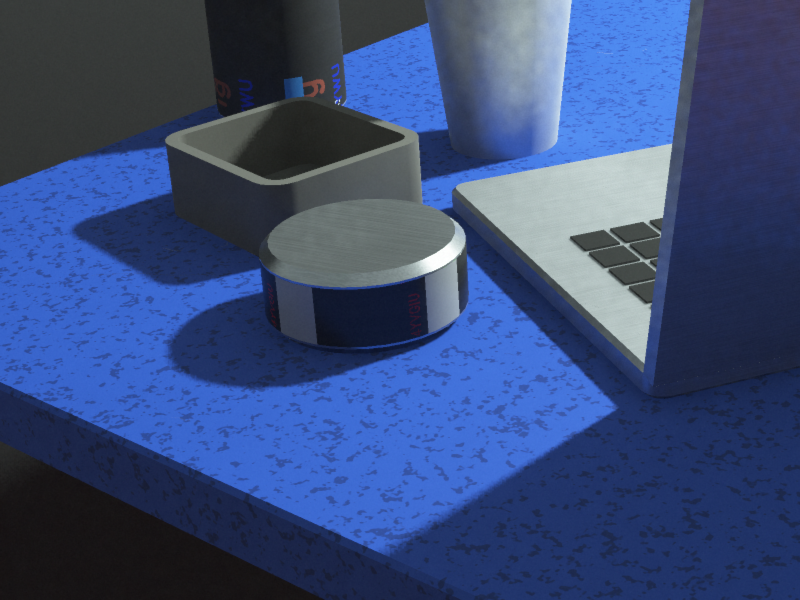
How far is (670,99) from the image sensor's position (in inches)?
34.76

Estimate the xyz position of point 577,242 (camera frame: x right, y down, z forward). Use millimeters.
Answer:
(76, -25, 681)

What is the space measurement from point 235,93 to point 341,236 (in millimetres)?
253

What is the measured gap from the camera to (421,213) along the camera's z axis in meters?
0.66

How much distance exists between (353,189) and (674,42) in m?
0.34

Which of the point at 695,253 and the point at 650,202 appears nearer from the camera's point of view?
the point at 695,253

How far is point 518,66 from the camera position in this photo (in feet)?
2.59

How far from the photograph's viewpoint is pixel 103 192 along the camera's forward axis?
2.658 feet

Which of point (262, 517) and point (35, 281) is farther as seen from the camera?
point (35, 281)

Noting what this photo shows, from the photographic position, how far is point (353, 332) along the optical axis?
620 millimetres

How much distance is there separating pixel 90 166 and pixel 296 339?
26.2 centimetres

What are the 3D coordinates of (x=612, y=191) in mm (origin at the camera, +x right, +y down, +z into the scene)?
(98, -50, 734)

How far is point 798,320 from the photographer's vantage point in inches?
22.73

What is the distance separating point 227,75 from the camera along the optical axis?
0.87 metres

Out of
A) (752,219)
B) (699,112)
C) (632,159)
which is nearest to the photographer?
(699,112)

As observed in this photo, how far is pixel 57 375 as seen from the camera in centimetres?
62.9
